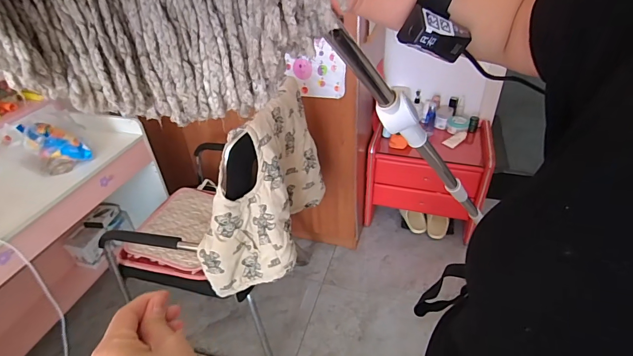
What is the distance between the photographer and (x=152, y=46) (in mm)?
225

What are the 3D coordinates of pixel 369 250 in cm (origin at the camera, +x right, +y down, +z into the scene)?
(26.6, 35.9, 175.5)

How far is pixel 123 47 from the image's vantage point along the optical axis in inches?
8.51

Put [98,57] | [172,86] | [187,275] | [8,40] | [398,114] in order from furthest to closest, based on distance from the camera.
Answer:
[187,275] > [398,114] > [172,86] > [98,57] > [8,40]

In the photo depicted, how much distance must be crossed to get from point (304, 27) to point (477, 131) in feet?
5.416

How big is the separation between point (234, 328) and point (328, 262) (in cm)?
50.6

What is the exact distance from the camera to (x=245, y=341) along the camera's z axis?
144.4cm

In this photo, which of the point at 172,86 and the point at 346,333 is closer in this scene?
the point at 172,86

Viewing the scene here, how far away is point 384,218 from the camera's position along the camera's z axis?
6.189 feet

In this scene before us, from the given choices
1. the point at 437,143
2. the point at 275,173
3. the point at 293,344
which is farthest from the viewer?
the point at 437,143

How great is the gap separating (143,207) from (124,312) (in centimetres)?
150.3

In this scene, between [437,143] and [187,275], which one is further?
[437,143]

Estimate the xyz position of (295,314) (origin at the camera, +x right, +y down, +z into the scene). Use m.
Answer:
(-0.088, 0.565, 1.465)

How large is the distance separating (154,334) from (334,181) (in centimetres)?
119.5

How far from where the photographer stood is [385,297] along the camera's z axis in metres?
1.517

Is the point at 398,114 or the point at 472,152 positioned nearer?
the point at 398,114

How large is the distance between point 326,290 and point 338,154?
607 mm

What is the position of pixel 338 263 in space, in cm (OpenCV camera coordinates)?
(10.5, 41.1, 168.8)

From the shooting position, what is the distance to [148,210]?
1635 millimetres

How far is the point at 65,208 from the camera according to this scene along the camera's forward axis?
1047 mm

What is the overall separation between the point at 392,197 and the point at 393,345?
64.8 cm

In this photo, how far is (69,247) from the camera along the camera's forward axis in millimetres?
1422

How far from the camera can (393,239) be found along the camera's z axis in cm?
178.4
